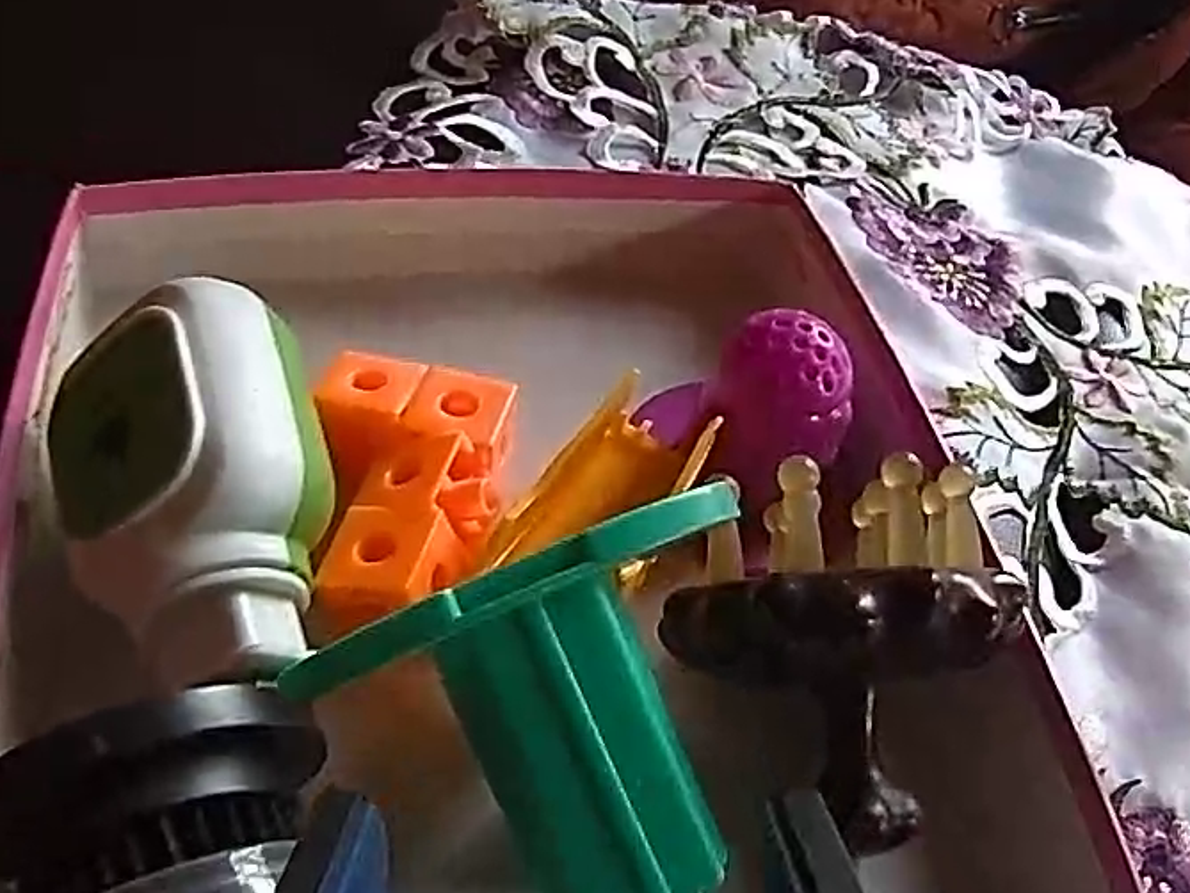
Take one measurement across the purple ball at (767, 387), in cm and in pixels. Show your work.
Real span ≈ 3.3 cm
Edge pixels: (731, 333), (821, 467)
Apparent span = sqrt((821 - 731)^2 + (467 - 333)^2) = 161 px
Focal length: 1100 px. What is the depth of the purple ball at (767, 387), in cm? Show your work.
Distance from the camera = focal length * real span / apparent span = 1100 * 3.3 / 161 = 22.5 cm
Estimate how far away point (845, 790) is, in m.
0.181
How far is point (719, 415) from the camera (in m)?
0.217
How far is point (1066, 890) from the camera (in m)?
0.179
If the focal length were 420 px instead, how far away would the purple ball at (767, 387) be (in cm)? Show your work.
Distance from the camera = focal length * real span / apparent span = 420 * 3.3 / 161 = 8.6 cm
